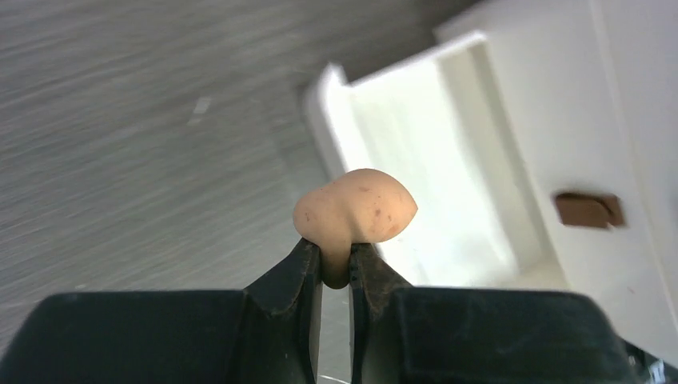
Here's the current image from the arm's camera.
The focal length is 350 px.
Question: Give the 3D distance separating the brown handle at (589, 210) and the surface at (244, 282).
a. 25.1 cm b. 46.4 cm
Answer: a

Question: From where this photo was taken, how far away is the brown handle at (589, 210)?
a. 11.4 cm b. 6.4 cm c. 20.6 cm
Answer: c

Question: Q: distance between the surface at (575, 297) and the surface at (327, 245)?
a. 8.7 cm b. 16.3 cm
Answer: a

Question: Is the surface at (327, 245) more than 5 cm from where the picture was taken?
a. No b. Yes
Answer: b

